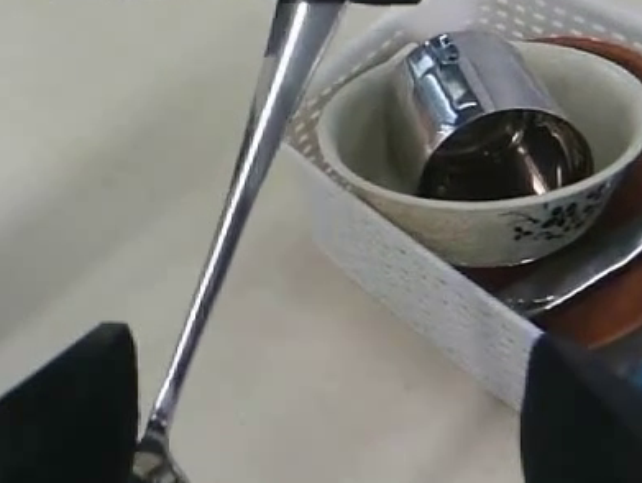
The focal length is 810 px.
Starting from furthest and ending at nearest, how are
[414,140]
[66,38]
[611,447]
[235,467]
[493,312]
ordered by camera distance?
[66,38] > [235,467] > [414,140] > [493,312] > [611,447]

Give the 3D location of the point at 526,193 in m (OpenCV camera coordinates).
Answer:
(0.075, -0.018, 0.296)

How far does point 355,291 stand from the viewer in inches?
15.11

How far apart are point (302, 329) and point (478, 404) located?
8.5 cm

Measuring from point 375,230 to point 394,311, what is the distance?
0.070 m

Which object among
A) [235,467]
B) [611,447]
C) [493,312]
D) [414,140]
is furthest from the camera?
[235,467]

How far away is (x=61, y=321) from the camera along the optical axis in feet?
1.290

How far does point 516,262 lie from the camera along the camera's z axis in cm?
30.4

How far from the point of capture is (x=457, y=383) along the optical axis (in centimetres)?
35.4

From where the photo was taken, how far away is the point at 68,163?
0.450 meters

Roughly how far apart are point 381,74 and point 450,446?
160 mm

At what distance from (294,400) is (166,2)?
289 mm

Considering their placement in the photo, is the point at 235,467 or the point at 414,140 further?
the point at 235,467

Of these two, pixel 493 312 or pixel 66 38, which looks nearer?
pixel 493 312

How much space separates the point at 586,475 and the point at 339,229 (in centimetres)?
25.0

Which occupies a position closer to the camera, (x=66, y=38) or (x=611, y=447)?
(x=611, y=447)

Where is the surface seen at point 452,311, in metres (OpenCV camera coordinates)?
(0.050, 0.027, 0.315)

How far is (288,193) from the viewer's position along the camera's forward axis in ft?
1.380

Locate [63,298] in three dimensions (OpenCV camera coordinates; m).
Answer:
(-0.127, 0.028, 0.400)

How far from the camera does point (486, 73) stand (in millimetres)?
312

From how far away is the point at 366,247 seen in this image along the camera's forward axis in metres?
0.333

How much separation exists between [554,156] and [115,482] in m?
0.225

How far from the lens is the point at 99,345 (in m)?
0.111
